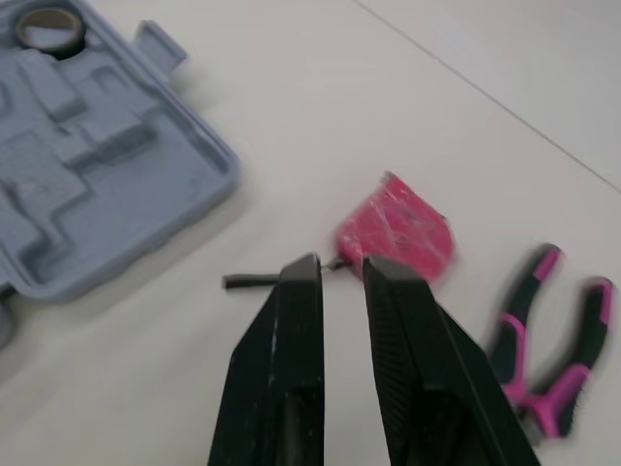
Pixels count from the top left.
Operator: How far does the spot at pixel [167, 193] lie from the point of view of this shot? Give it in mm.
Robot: 211 mm
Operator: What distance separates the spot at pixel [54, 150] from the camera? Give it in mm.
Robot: 213 mm
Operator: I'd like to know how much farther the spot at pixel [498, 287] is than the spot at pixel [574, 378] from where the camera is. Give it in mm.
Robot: 34 mm
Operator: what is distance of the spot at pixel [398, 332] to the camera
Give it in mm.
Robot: 66 mm
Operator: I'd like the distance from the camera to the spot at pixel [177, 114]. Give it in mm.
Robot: 229 mm
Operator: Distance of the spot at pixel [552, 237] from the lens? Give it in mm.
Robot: 231 mm
